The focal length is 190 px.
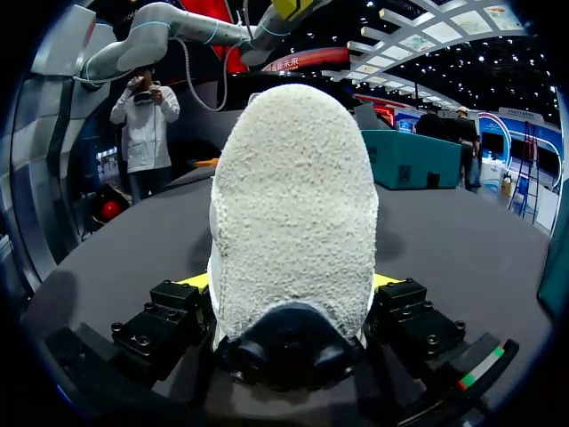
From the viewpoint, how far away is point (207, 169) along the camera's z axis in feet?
2.400

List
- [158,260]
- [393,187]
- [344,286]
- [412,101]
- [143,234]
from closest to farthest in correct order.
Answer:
[344,286] → [158,260] → [143,234] → [393,187] → [412,101]

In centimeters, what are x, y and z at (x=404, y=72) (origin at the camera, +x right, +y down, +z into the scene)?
(428.6, -480.7, 450.7)

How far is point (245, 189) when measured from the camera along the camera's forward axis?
6.0 centimetres

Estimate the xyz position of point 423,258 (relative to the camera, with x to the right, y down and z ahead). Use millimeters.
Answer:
(149, 57, 159)

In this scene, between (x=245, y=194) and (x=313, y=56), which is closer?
(x=245, y=194)

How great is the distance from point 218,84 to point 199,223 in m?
2.663

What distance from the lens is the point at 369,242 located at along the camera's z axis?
0.200 ft

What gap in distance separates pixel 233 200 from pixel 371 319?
0.082 metres

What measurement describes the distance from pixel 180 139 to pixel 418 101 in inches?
301.63

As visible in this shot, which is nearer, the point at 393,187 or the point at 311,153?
the point at 311,153

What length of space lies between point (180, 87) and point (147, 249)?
9.766 feet

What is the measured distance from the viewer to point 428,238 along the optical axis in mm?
193

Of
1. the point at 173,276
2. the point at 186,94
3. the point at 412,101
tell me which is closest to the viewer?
the point at 173,276

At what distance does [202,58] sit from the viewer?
2.615 m

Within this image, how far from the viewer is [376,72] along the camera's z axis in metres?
4.984

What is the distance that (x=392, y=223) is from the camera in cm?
24.1

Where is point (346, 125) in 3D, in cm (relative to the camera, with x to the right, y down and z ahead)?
(2.2, -2.9, 6.1)

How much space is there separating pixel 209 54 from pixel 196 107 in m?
1.693

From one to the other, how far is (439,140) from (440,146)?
1.7 centimetres

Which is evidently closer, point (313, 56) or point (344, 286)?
point (344, 286)

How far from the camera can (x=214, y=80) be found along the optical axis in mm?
2089

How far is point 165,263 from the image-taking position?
0.164 m
